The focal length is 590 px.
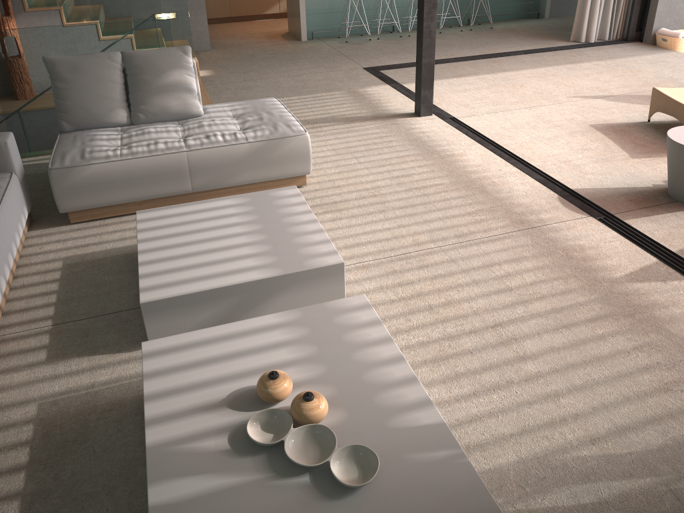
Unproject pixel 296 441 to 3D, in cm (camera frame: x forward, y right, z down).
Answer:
(184, -14, 56)

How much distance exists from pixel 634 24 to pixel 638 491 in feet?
24.0

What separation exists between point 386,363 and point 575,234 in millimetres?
1763

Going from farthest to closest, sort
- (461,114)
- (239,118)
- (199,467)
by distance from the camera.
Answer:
(461,114), (239,118), (199,467)

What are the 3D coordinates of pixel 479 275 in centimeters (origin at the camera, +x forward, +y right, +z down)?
(304, 70, 10)

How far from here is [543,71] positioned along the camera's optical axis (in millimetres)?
6512

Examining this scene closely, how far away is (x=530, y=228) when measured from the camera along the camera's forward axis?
11.3ft

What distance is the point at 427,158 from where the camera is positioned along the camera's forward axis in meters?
4.38

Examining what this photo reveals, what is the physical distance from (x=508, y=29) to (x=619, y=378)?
24.3 feet

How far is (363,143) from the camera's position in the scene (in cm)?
468

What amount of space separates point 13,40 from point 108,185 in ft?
5.38

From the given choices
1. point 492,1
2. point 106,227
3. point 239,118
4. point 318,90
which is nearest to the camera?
point 106,227

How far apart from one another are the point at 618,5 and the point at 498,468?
7.46 meters

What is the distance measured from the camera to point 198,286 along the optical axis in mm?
2583

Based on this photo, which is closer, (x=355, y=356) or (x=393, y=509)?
(x=393, y=509)

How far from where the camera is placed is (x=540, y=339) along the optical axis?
2605 millimetres

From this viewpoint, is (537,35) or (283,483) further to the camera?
(537,35)

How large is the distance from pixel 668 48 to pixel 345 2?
425 centimetres

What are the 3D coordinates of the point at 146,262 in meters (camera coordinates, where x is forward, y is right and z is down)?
(2.76, -0.91, 0.03)

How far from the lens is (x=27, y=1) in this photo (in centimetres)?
585

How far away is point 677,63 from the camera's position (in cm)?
663

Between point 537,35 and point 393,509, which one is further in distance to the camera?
point 537,35

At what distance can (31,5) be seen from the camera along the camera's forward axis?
588 cm
